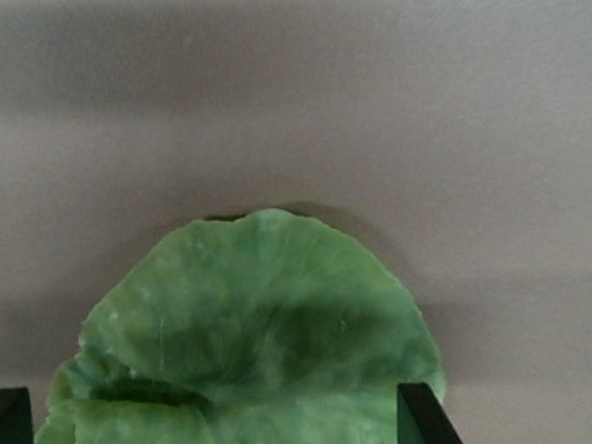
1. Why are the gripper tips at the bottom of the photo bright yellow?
They aren't yellow; the gripper tips are black.
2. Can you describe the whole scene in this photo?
A green, leafy item with a wrinkled surface and uneven edge lies on a plain greyish-brown surface. Dark gripper tips show at the bottom left and bottom right, and soft bands of shadow cross the background.
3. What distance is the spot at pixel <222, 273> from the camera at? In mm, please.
~178mm
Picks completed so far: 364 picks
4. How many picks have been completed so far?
364 picks
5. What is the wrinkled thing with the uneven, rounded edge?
It looks like a lettuce or cabbage leaf.
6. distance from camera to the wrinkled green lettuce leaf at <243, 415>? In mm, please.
~195mm
